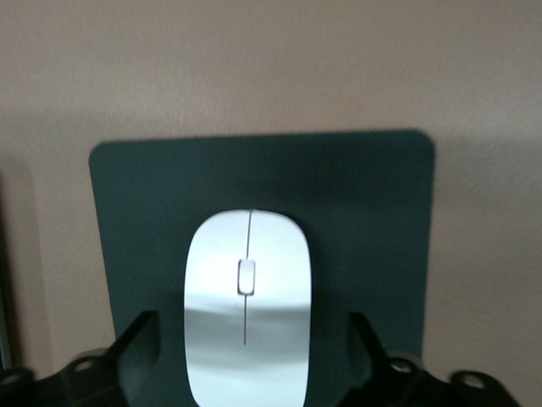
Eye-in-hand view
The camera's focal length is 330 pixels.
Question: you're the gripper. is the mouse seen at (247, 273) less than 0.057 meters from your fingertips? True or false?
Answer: true

